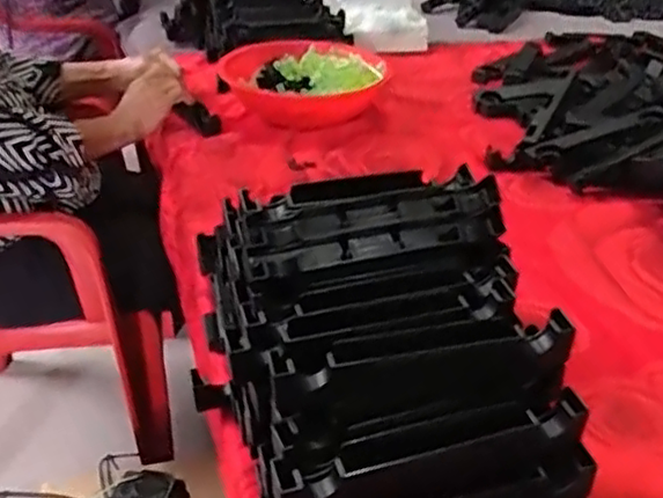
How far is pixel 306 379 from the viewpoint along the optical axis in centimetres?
45.8

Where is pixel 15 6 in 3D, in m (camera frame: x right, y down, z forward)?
(-0.798, -0.611, 1.942)

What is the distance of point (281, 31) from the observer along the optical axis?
1.332m

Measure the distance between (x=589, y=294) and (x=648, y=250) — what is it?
15.4cm

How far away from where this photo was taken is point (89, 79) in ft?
3.963

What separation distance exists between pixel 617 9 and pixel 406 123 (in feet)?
3.777

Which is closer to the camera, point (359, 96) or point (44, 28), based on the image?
point (359, 96)

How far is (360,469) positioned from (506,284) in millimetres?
181

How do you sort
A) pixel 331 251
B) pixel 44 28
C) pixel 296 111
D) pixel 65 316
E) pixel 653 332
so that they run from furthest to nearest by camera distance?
pixel 44 28, pixel 296 111, pixel 65 316, pixel 653 332, pixel 331 251

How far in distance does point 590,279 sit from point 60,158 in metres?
0.644

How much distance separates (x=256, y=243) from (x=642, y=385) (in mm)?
368

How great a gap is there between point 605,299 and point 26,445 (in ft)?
3.748

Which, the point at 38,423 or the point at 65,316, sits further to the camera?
the point at 38,423

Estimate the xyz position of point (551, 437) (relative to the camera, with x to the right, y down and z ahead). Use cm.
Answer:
(13.9, 11.8, 45.8)

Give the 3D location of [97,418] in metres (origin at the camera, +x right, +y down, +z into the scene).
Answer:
(-0.450, 0.327, 1.433)

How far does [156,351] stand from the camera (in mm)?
1053

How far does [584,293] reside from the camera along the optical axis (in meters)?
0.761

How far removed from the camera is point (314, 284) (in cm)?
52.8

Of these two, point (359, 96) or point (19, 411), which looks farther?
point (19, 411)

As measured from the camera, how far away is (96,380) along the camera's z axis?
142.7 centimetres

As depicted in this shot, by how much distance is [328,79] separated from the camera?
123.9cm

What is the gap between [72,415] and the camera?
143.3cm

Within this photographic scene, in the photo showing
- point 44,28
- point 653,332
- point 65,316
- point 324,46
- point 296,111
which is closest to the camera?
point 653,332
